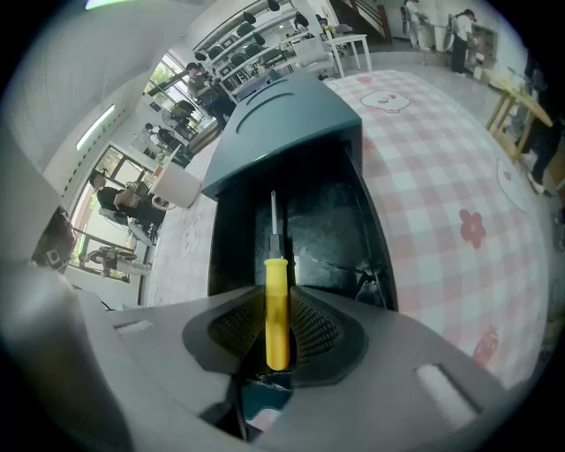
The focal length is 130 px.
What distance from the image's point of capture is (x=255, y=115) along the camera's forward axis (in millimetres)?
140

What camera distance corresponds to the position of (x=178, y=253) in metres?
0.25

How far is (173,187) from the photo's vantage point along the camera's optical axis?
236 millimetres

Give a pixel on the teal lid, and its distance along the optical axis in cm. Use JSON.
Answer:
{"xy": [282, 120], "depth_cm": 10.2}

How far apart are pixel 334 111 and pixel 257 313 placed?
161 mm

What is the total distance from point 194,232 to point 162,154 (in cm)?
213.1

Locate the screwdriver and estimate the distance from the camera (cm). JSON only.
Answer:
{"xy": [276, 305], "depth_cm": 9.3}

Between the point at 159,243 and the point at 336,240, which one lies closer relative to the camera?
the point at 336,240

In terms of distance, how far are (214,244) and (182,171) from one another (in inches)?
9.81

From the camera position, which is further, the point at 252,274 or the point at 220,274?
the point at 252,274

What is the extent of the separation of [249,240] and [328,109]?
0.14 meters

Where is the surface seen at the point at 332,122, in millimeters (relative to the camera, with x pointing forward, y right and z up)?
(72, 36, 66)

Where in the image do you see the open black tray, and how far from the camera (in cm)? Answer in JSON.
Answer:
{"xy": [331, 229], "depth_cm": 10.6}

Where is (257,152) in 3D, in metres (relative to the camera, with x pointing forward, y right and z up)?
(0.100, -0.017, 0.057)

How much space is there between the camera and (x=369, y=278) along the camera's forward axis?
82mm

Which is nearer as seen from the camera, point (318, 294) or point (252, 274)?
point (318, 294)

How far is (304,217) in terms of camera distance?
4.76 inches

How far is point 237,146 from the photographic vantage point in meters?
0.12

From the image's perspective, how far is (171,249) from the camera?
274 millimetres

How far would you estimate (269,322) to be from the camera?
90 millimetres
